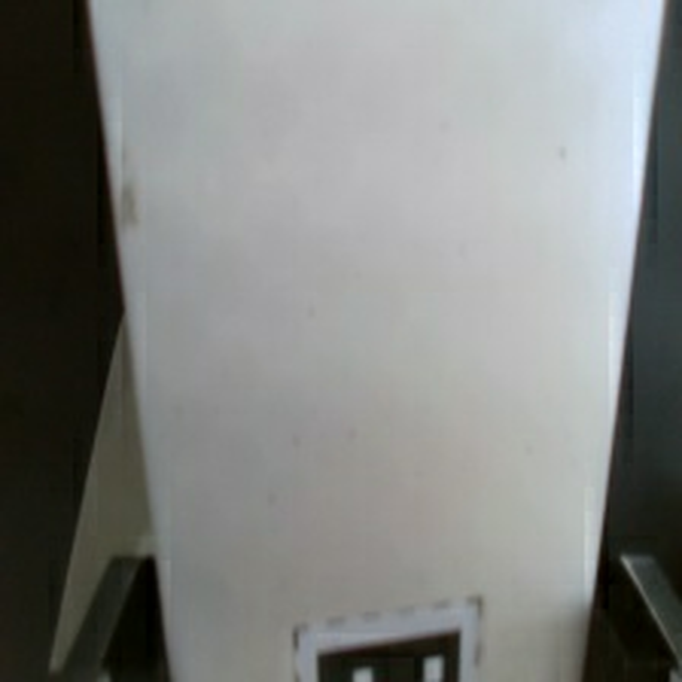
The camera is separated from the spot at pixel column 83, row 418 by 8.5 in.
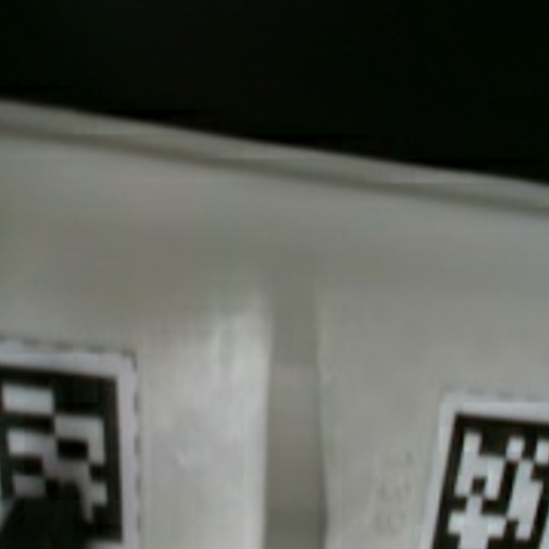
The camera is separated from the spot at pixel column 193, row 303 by 2.9 in.
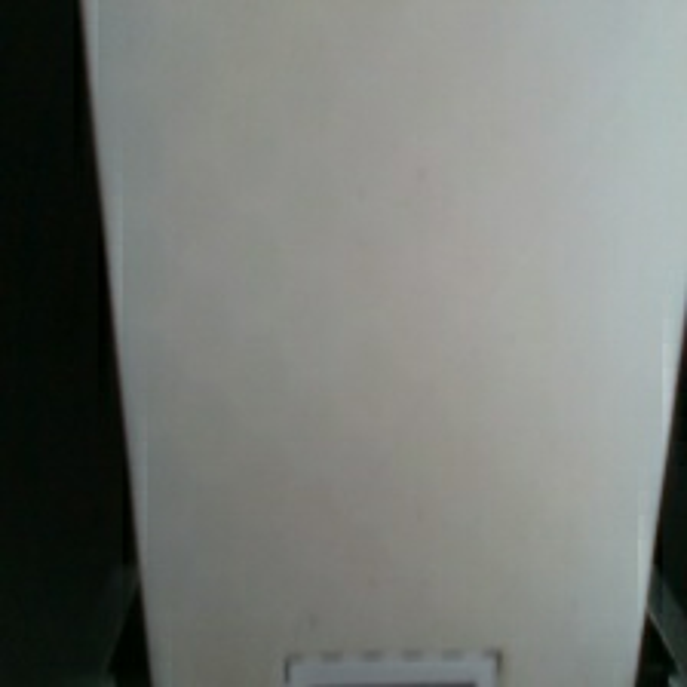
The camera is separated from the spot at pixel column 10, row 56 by 7.1 in.
